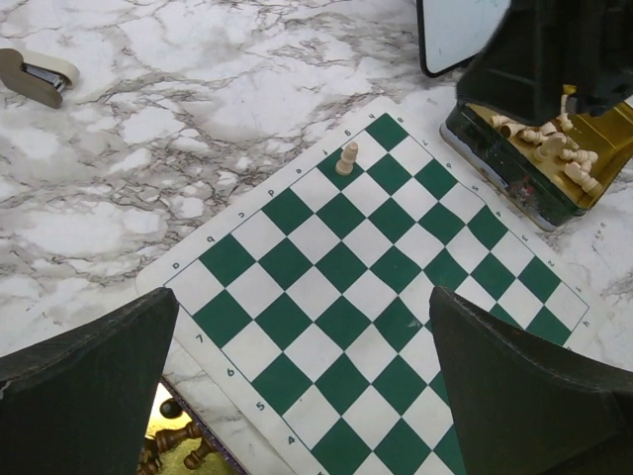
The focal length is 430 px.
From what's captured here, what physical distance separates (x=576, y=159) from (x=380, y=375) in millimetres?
344

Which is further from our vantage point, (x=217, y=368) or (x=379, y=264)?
(x=379, y=264)

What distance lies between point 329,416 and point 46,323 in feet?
0.781

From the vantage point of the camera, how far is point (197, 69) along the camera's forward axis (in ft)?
1.497

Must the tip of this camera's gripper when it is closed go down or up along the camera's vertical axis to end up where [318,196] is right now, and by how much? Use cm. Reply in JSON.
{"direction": "up", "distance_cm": 6.1}

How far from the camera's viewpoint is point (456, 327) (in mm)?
120

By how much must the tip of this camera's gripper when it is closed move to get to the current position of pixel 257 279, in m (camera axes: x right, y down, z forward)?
(-0.047, 0.017, 0.232)

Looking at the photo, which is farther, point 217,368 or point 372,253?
point 372,253

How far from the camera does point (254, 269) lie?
1.260 feet

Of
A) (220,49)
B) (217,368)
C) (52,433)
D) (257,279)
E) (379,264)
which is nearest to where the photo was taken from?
(52,433)

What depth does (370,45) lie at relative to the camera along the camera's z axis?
0.513 m

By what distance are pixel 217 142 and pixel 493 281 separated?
307 mm

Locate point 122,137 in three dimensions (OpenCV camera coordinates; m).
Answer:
(-0.186, -0.096, 0.412)

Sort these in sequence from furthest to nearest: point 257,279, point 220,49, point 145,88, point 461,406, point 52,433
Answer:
point 220,49
point 145,88
point 257,279
point 461,406
point 52,433

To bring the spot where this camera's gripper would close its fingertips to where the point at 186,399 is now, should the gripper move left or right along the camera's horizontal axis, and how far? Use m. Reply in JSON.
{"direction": "left", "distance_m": 0.097}

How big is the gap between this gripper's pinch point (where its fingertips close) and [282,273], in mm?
239

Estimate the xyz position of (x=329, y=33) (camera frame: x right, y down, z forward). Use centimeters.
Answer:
(1.6, -24.2, 50.9)

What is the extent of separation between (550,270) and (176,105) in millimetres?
419

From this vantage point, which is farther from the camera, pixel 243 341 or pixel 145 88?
pixel 145 88

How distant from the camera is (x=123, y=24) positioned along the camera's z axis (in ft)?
1.513

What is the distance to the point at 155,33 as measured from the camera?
46.4 cm

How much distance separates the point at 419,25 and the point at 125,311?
43.6 cm

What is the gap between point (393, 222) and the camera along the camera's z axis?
426 mm

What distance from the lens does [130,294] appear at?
359 millimetres

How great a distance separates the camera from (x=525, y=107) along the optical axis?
9.67 inches

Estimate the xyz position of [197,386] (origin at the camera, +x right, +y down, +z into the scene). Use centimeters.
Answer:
(-9.5, 11.9, 34.1)

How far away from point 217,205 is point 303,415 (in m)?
0.201
